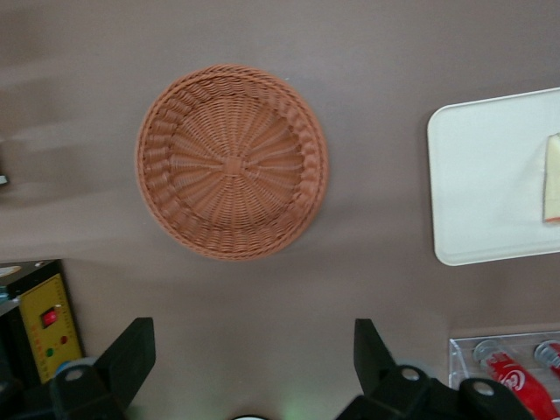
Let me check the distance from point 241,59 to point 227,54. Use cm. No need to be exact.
2 cm

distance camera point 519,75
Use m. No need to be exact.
0.51 m

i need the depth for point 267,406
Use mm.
667 mm

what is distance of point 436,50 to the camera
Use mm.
512 mm

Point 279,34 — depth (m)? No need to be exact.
0.52 m

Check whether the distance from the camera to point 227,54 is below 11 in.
no

